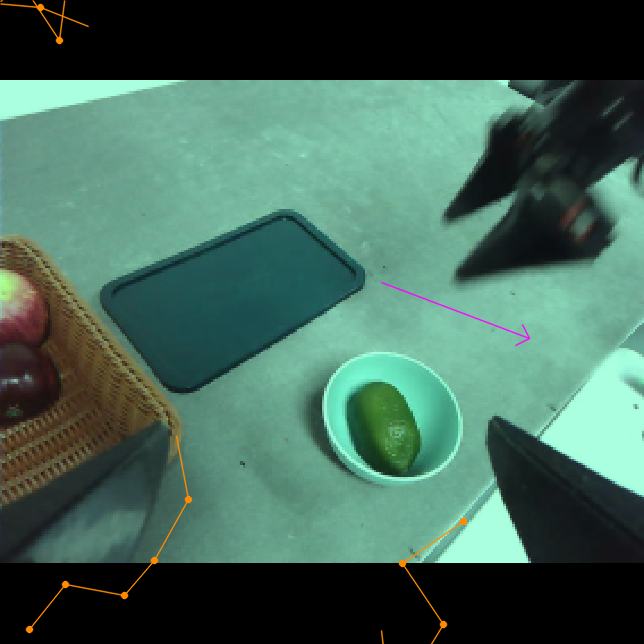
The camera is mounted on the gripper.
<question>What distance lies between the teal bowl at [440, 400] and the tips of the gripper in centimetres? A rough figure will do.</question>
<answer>Around 31 cm to the teal bowl at [440, 400].</answer>
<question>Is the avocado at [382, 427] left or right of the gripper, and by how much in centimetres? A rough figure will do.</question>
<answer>Around 4 cm right.</answer>
